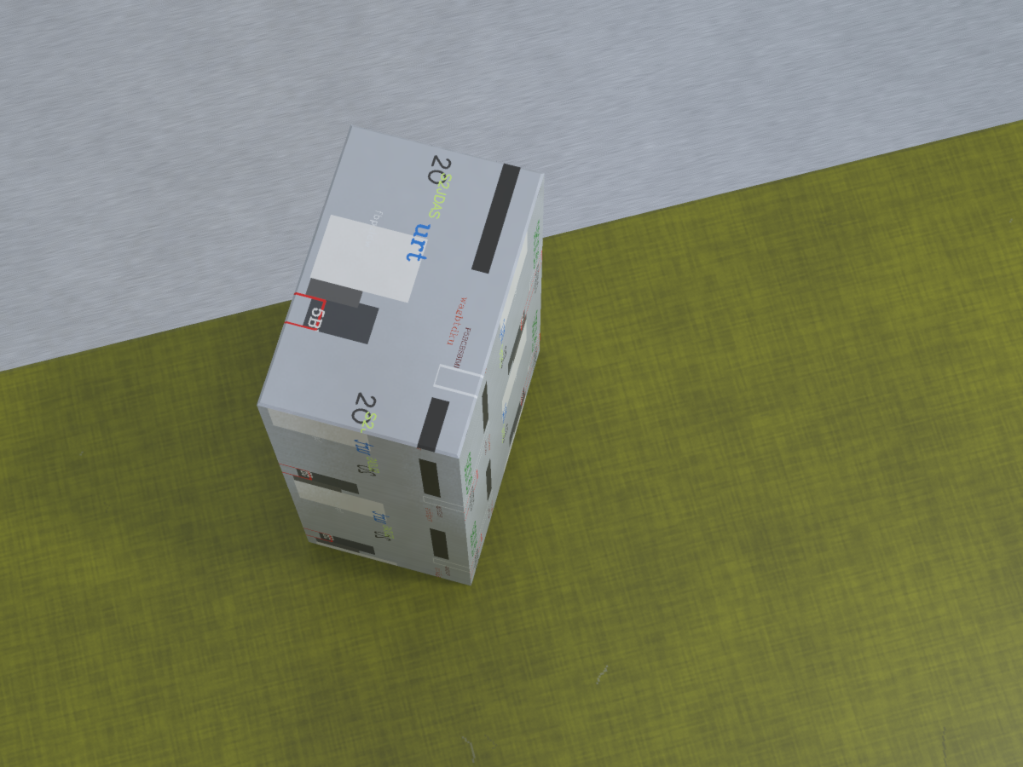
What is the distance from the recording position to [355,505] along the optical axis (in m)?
0.67

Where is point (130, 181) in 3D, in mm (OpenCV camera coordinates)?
(-335, -178, 1818)

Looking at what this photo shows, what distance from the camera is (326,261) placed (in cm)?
60.5

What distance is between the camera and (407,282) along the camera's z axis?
60.2 cm

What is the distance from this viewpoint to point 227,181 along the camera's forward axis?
5.963 ft

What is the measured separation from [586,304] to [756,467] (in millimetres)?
88

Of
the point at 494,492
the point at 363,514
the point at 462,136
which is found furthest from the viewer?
the point at 462,136

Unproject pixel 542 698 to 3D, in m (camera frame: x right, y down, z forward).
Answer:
(0.011, 0.110, 0.719)

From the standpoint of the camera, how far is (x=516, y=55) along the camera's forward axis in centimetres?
185.7

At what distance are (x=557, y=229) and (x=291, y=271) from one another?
234mm

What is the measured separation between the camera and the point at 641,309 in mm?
766

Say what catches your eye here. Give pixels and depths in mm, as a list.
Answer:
- box [408, 352]: 595 mm

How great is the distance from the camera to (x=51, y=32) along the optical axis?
6.122 feet

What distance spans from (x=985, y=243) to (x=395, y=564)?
0.825 ft

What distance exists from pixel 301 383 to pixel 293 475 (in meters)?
0.07

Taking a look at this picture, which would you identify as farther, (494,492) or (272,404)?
(494,492)

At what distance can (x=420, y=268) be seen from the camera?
0.60 meters

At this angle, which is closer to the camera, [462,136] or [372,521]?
[372,521]
